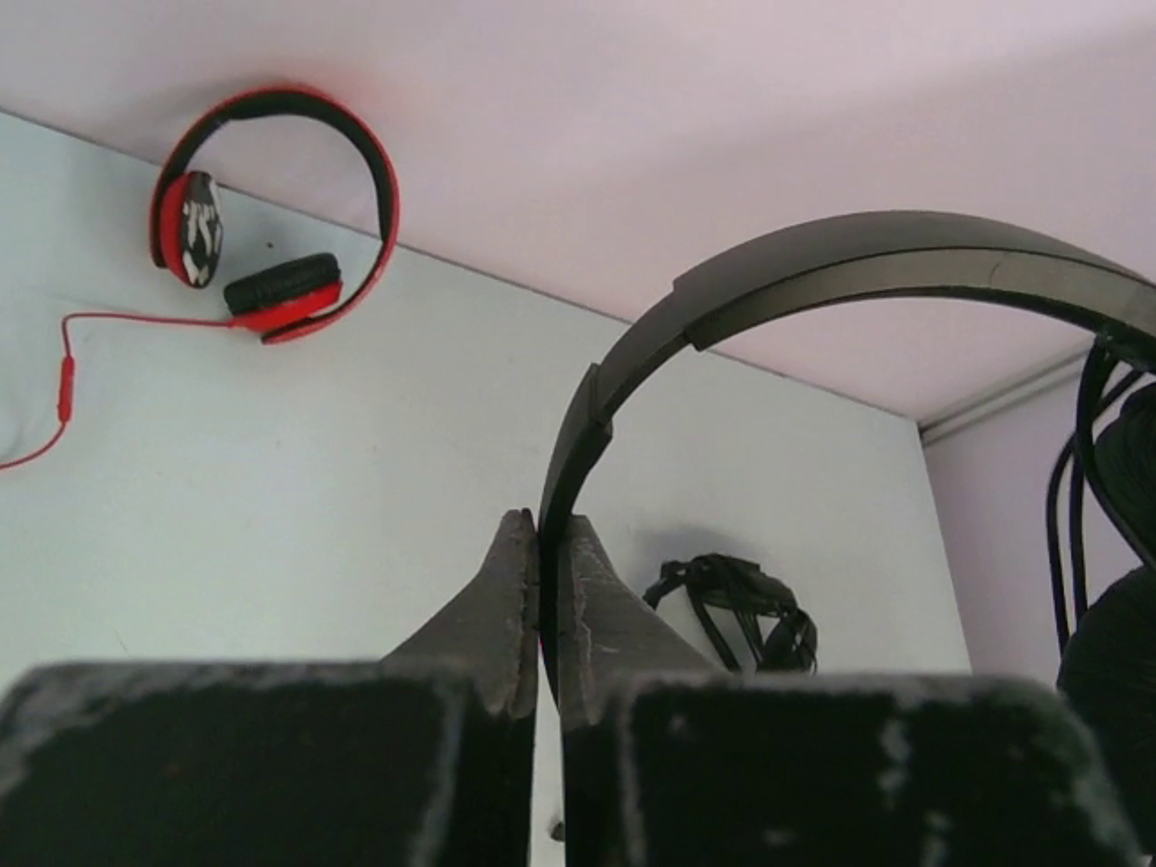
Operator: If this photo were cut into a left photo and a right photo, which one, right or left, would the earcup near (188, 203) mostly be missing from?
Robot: right
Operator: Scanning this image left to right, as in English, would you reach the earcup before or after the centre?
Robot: before
